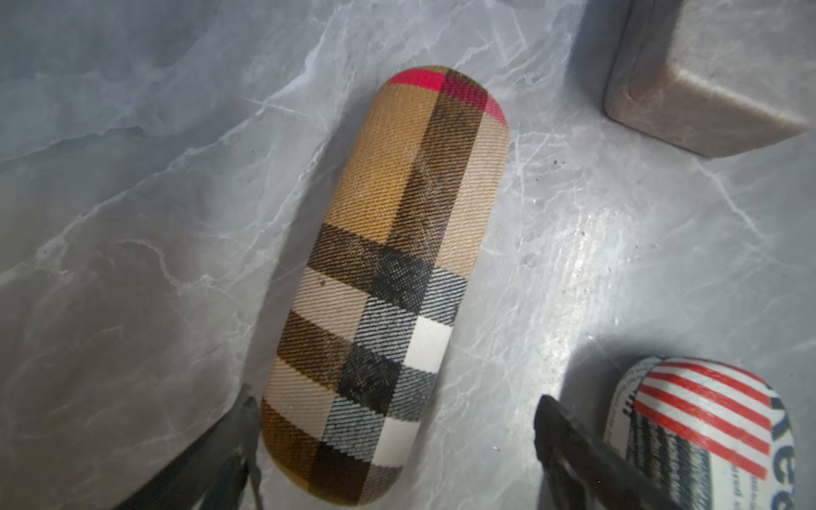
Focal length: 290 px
Are my fingertips within 2 inches of the plaid eyeglass case located at <369, 323>? Answer in JSON.
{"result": true}
In gripper-forward terms, how far away is the grey slab located at <177, 140> from the tips (inches)? Answer in JSON.
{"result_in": 3.3}
In the left-right direction, how far is the grey slab located at <177, 140> from the fingers (inches)? Answer in JSON. Use signs: + is right.
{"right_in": -4.3}
Relative to the claw's center line in the wrist camera, how far up or down is the grey slab located at <177, 140> (inches)? Answer in JSON. Count up as positive.
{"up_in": 2.7}
